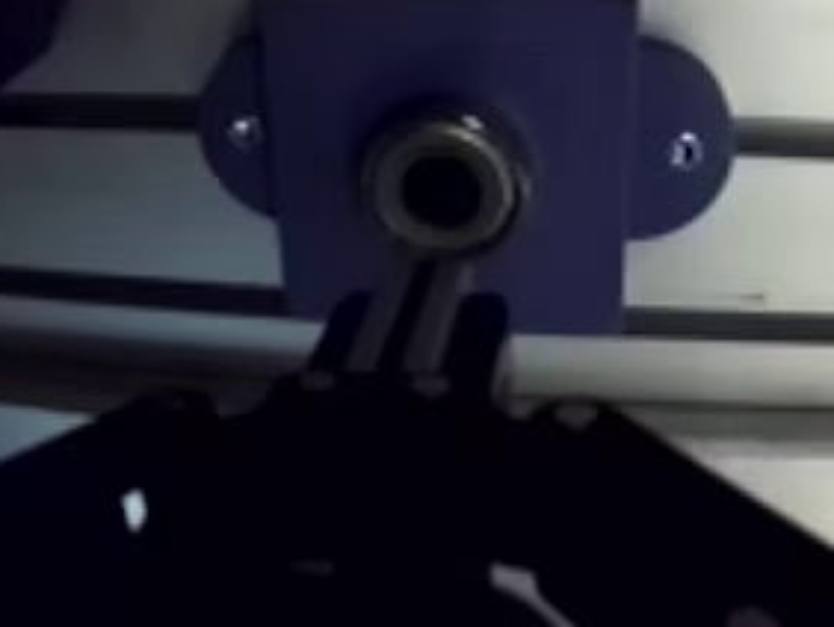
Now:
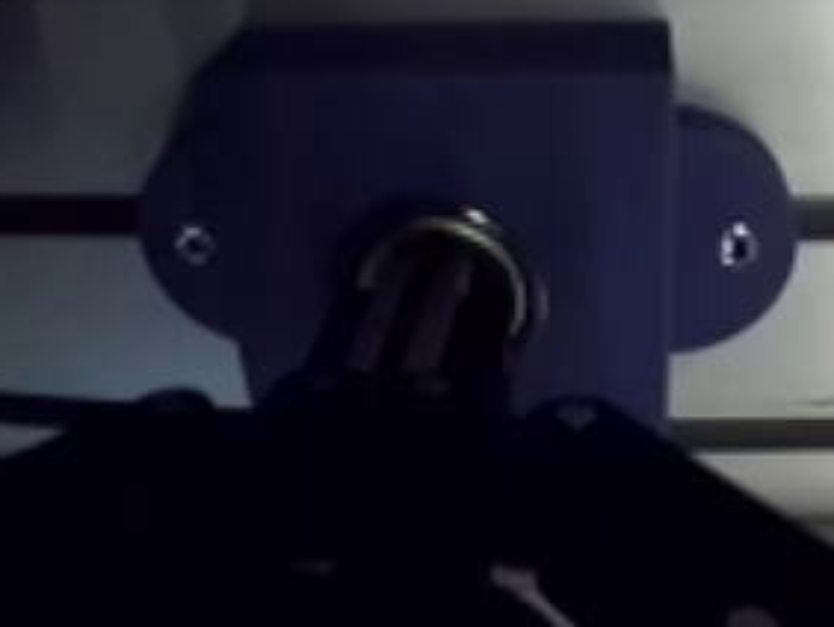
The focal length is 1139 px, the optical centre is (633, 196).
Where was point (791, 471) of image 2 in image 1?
[730, 362]
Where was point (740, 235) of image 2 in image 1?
[688, 140]
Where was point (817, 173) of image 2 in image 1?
[755, 98]
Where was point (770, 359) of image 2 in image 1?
[711, 251]
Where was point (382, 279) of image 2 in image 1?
[406, 154]
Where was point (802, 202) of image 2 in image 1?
[741, 122]
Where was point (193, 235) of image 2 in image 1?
[243, 127]
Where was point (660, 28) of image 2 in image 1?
out of view
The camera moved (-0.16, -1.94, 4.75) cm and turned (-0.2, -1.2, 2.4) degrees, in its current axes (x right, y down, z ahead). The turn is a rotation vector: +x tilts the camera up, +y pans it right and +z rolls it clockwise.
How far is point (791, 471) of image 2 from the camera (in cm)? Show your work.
Match in image 1: (730, 362)
Lens distortion: too large to triangulate
Depth by eye ≈ 23.2 cm
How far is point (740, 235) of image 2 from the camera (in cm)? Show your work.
Match in image 1: (688, 140)
Lens distortion: small
Corrected for the turn = (688, 140) rotated by (0.2, 1.2, -2.4) degrees = (709, 133)
Parallax in y = 133 - 235 = -102 px
Pixels from centre = 133 - 196 = -63 px
Depth = (focal length × move down - pixels from centre × move ahead) / parallax = (1139 × (-1.94) - (-63) × 4.75) / (-102) = (-2209.66 - (-299.25)) / (-102) = -1910.41 / (-102) = 18.7 cm
